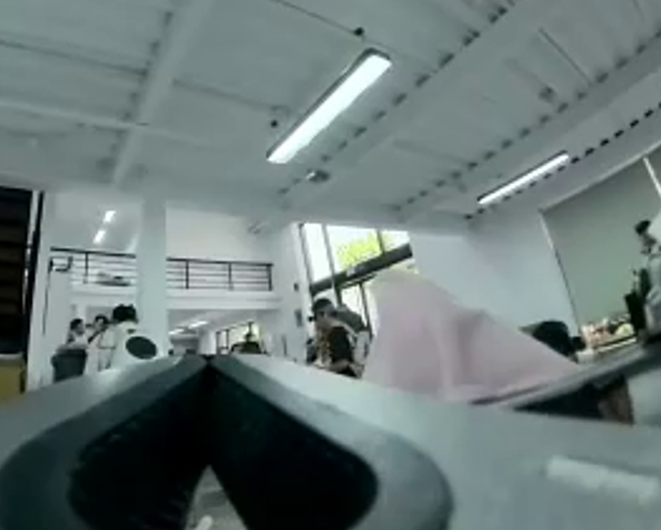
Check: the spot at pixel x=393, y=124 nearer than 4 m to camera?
yes
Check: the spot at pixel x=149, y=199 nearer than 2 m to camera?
no
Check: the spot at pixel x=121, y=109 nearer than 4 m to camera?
yes
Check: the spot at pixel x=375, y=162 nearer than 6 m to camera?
yes
